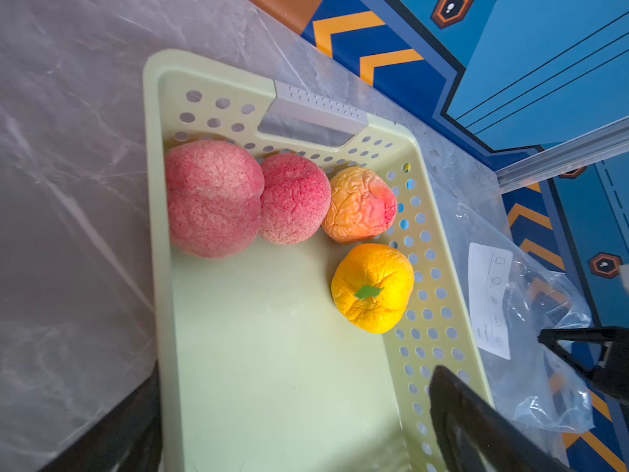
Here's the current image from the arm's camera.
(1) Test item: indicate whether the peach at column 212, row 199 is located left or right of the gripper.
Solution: Left.
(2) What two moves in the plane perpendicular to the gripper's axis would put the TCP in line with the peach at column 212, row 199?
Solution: 5.0 cm left; 3.7 cm up.
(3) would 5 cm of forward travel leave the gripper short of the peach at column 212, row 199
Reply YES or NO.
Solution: YES.
